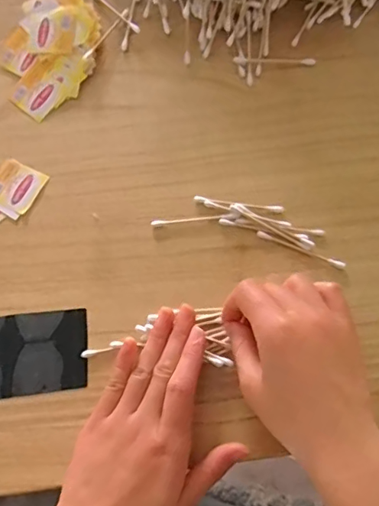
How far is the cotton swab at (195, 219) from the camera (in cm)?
39.5
